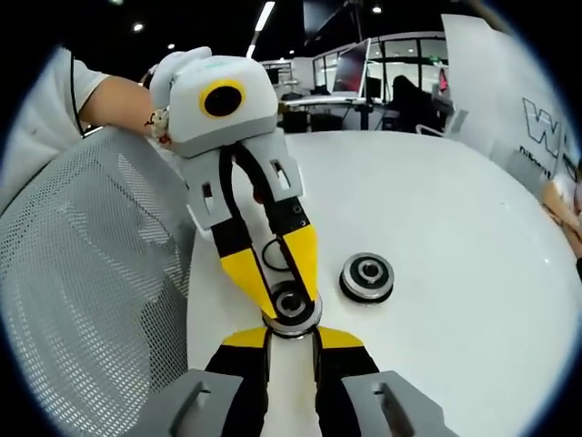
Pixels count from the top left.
Input: Ranking point (294, 266) and point (388, 142) by distance from the camera, which comes out farther? Answer in a sentence.
Output: That would be point (388, 142).
Input: How do point (318, 178) and point (380, 147) compare, which is closer to the camera? Answer in a sentence.
Output: Point (318, 178) is closer to the camera.
Input: Which is farther out, point (451, 220) or point (196, 181)? Tell me briefly.
Output: Looks like point (451, 220).
Input: Depth of point (306, 286) from the viewer? Tell me briefly.
Output: Depth: 12.1 centimetres.
Input: Give an estimate of the distance between point (294, 266) and point (388, 142). Tell me briefly.
Output: Somewhere around 52.1 centimetres.
